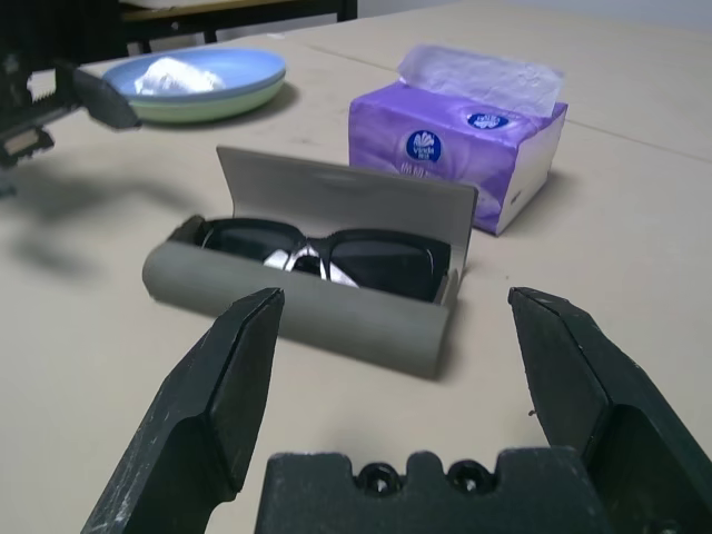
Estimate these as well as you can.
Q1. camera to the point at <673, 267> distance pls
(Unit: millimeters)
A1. Estimated at 255 mm.

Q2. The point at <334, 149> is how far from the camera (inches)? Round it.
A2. 15 in.

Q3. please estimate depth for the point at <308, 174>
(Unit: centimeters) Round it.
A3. It's about 25 cm away.

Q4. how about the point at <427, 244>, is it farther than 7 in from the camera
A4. yes

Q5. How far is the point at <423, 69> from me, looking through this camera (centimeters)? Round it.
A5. That's 30 cm.

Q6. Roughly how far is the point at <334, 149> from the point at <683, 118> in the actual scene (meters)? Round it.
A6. My estimate is 0.38 m.

